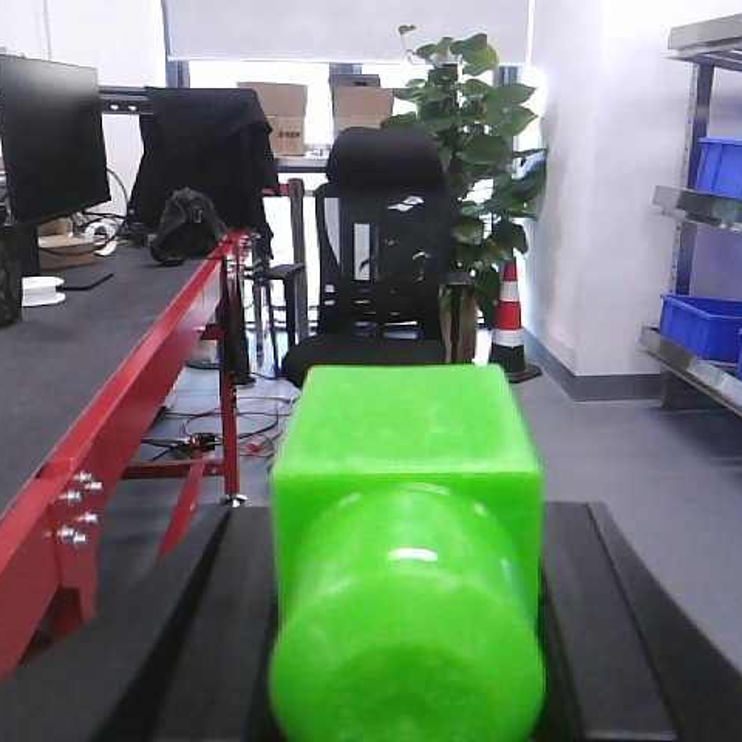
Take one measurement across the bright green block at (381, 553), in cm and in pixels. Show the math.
True size: about 3.0 cm
Opposite edges: (277, 553), (538, 553)
Size in pixels = 538 - 277 = 261 px
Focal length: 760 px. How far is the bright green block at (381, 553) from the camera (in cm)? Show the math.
Distance = focal length * true size / size in pixels = 760 * 3.0 / 261 = 8.7 cm
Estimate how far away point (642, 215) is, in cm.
279.5
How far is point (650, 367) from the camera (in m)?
2.95
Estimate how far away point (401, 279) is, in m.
2.52
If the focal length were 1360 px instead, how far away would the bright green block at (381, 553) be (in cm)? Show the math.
Distance = focal length * true size / size in pixels = 1360 * 3.0 / 261 = 15.6 cm
